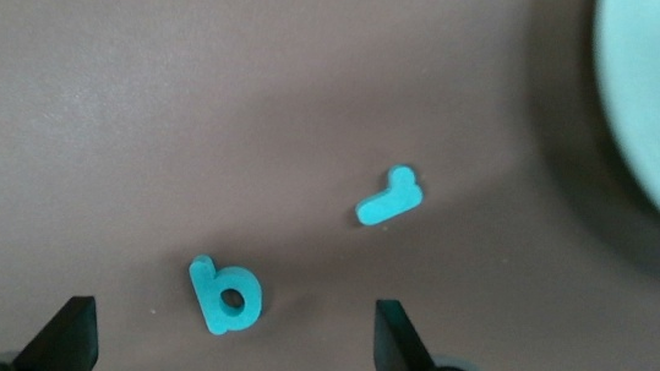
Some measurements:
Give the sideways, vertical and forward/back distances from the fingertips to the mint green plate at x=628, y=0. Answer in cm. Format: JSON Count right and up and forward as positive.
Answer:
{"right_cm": 13.5, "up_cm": 10.7, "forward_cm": 1.0}
